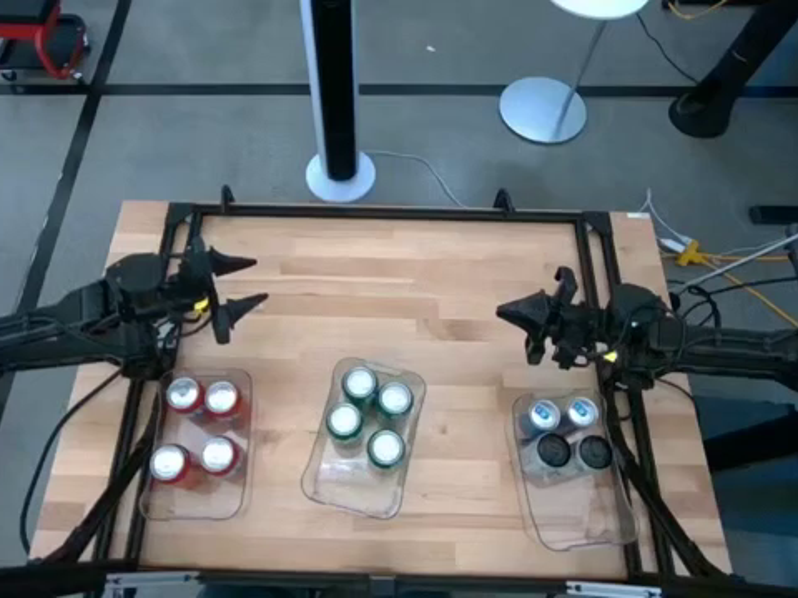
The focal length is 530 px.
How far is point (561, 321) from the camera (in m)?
0.827
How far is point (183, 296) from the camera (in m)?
0.809
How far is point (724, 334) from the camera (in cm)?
80.4
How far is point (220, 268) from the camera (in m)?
0.889
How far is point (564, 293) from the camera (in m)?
0.781
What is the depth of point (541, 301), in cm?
84.0
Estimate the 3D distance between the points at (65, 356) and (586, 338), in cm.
85.2
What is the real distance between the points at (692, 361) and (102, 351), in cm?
99.4
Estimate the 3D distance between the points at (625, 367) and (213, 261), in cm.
72.4
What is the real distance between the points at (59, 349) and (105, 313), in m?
0.176
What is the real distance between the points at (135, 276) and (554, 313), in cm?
61.9
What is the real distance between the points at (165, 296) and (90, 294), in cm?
10.5
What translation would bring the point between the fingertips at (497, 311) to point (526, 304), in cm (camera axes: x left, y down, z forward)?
-4.4, -1.1, -0.6
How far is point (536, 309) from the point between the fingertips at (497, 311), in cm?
6.0
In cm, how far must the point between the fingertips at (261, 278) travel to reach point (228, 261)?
6.0
